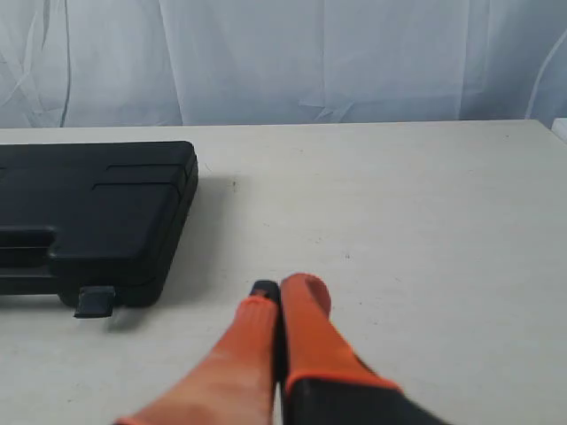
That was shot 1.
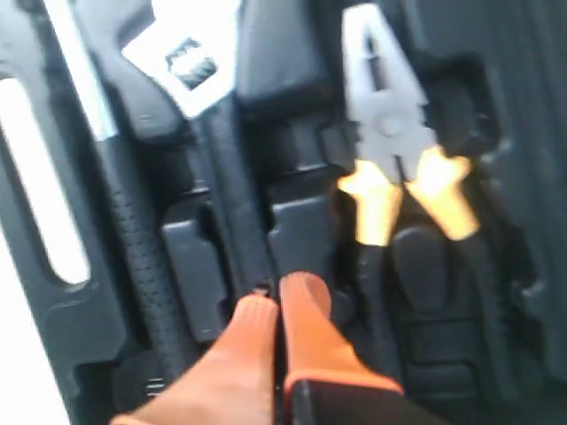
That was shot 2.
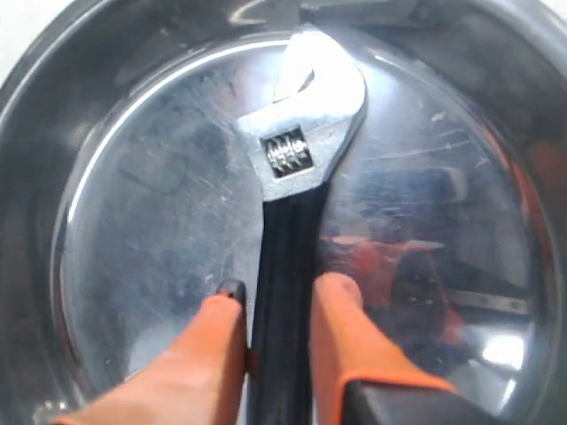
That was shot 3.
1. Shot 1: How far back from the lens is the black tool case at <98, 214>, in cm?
About 38.7 centimetres.
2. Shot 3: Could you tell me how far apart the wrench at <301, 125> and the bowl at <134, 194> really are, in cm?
About 7.8 centimetres.
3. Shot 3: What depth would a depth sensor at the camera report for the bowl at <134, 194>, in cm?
About 18.4 centimetres.
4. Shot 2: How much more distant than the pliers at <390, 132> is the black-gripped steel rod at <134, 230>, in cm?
About 2.4 centimetres.
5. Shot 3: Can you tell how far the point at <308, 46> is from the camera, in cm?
About 16.0 centimetres.
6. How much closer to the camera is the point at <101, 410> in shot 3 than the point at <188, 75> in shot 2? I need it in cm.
9.9 centimetres.
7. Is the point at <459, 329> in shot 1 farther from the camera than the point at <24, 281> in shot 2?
Yes.
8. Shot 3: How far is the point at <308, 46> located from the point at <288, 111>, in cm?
About 2.5 centimetres.
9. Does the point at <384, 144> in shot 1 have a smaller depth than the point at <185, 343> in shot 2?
No.
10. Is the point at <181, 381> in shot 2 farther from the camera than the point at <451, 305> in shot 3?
No.
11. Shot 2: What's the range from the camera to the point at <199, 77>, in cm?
About 15.8 centimetres.
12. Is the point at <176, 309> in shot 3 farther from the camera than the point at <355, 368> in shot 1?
Yes.
